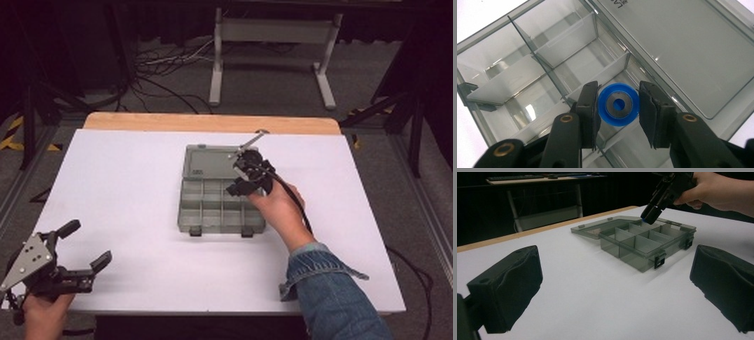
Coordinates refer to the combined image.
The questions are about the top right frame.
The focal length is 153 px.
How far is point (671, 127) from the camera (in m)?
0.07
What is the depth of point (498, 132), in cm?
15.4
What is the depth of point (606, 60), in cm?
16.8
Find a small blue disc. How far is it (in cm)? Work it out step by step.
Position in the image: (606, 109)
Opposite edges: (619, 82), (619, 126)
Size in pixels = 126 - 82 = 44 px
True size ≈ 2.7 cm
Depth = focal length · true size / size in pixels = 153 · 2.7 / 44 = 9.4 cm
